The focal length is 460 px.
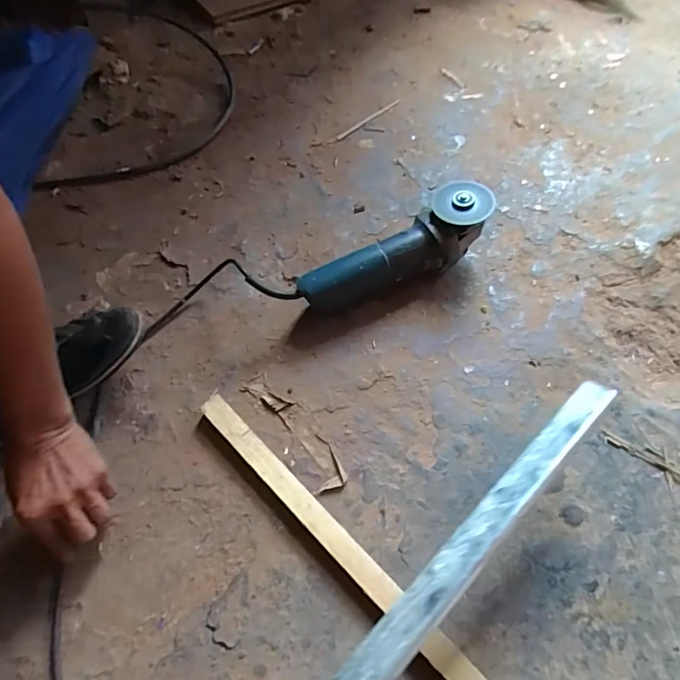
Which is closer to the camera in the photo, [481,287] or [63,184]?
[481,287]

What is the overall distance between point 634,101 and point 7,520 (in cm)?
114.0

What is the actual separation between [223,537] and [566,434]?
0.375m

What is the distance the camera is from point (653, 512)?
489 mm

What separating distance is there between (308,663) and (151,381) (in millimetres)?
364

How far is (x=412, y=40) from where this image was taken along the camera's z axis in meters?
0.971

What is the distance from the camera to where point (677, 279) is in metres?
0.623

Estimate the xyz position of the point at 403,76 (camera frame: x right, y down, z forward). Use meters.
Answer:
(0.130, -0.528, 0.911)

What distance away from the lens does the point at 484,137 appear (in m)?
0.787

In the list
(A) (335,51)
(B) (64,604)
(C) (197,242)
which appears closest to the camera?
(B) (64,604)

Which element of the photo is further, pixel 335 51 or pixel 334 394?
pixel 335 51

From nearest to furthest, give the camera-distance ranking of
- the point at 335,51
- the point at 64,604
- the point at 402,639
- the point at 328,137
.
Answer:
1. the point at 402,639
2. the point at 64,604
3. the point at 328,137
4. the point at 335,51

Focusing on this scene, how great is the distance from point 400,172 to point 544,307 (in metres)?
0.337

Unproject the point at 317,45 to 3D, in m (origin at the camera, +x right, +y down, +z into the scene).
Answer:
(-0.042, -0.616, 0.967)

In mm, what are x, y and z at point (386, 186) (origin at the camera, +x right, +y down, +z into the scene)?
(79, -255, 757)

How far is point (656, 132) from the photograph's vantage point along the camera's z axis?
757mm

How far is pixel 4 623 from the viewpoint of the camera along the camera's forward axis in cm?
49.6

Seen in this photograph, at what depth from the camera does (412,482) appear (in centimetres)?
52.4

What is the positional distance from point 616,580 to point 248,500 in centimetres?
40.3

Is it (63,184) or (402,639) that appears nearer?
(402,639)

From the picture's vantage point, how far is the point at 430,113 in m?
0.828

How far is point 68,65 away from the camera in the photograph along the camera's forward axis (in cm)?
84.6

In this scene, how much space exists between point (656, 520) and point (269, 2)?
1.209m
